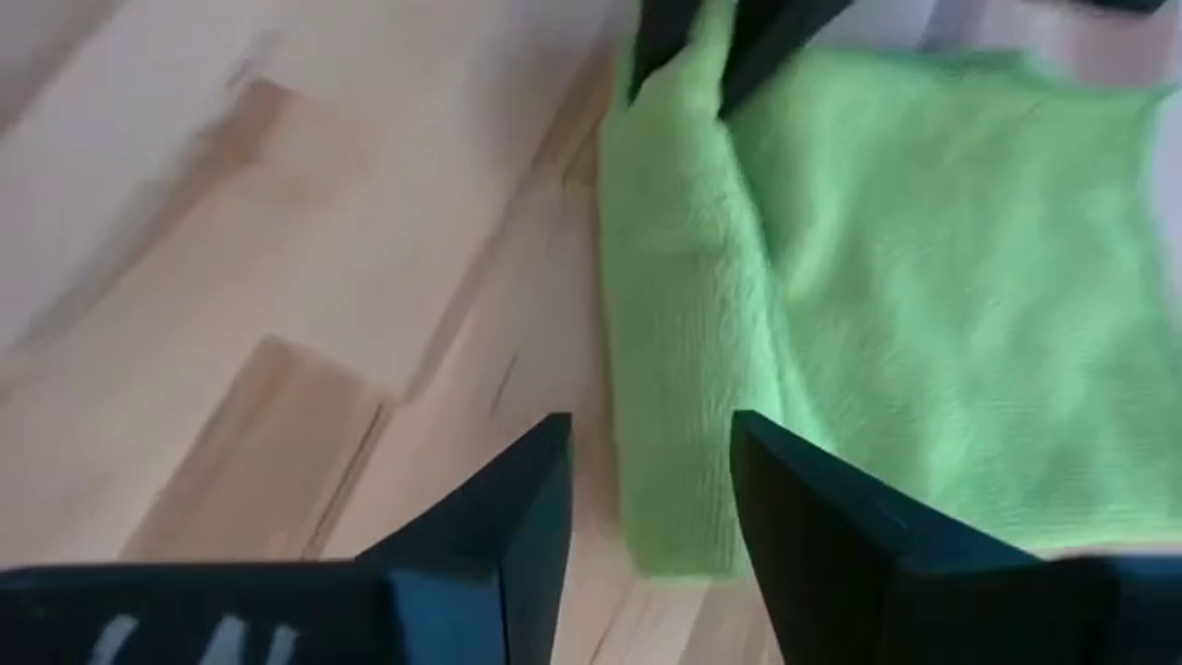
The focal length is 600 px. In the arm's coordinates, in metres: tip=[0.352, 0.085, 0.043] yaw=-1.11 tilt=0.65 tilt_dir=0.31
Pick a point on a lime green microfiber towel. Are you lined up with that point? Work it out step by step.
Lime green microfiber towel: pixel (883, 276)
Going straight down, the gripper lands at: (624, 453)
Error right in the picture ≈ 0.080 m
Error up in the picture ≈ 0.055 m
Picture right, in the arm's axes = (cos(yaw), sin(yaw)) = (cos(-1.11), sin(-1.11)) = (0.445, -0.896)
Picture up, in the arm's axes = (-sin(yaw), cos(yaw)) = (0.896, 0.445)
Move = error right × picture right + error up × picture up = 0.080 × (0.445, -0.896) + 0.055 × (0.896, 0.445) = (0.085, -0.047) m
New position = tip + move = (0.352, 0.085) + (0.085, -0.047) = (0.437, 0.038) m
Length of the move = √(0.085² + (-0.047)²) = 0.097 m
Lined up (within 0.02 m)? 0.097 ≥ 0.02, so no
